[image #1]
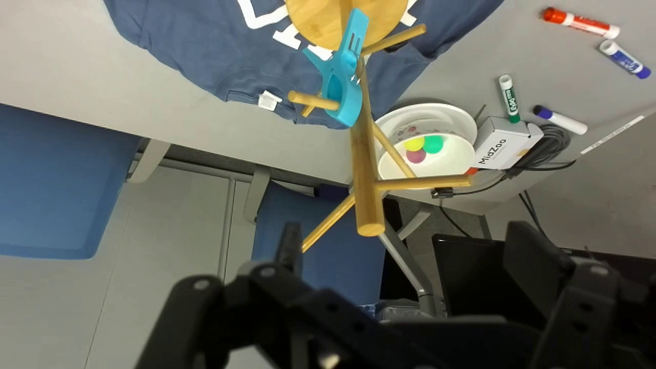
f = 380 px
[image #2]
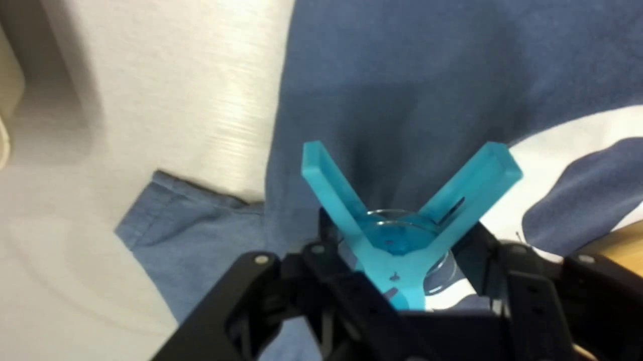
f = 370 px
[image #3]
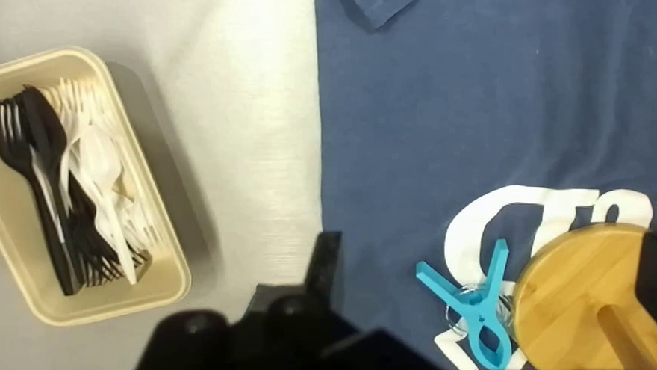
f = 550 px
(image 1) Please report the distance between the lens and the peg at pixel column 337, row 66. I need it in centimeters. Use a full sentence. As far as I can tell, the peg at pixel column 337, row 66 is 37.5 cm from the camera.
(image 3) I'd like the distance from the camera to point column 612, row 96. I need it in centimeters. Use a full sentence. The depth at point column 612, row 96 is 41.0 cm.
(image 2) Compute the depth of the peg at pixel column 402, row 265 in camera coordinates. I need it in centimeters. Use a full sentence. From where the picture was taken, the peg at pixel column 402, row 265 is about 15.4 cm away.
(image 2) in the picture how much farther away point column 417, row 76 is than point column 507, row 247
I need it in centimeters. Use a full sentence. How much farther point column 417, row 76 is than point column 507, row 247 from the camera: 3.7 cm.
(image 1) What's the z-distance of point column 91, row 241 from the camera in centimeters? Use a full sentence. The z-distance from the camera to point column 91, row 241 is 91.2 cm.
